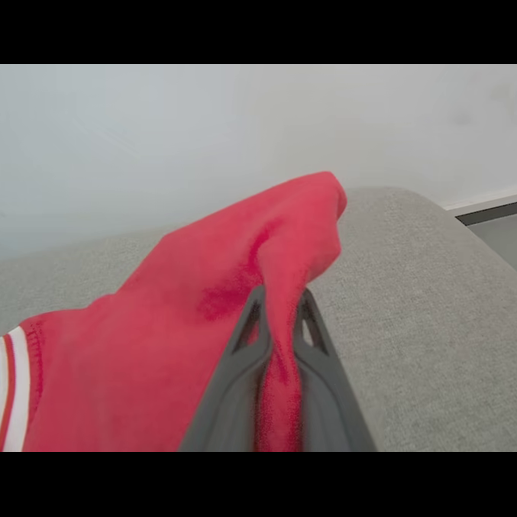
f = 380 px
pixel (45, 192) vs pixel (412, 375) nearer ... pixel (412, 375)
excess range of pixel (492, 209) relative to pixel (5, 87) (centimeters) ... 34.7
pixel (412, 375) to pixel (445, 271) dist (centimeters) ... 10.7
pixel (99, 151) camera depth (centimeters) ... 50.7
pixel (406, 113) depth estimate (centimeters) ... 57.0
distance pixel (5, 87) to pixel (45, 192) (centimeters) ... 14.5
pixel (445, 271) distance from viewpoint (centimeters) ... 30.1
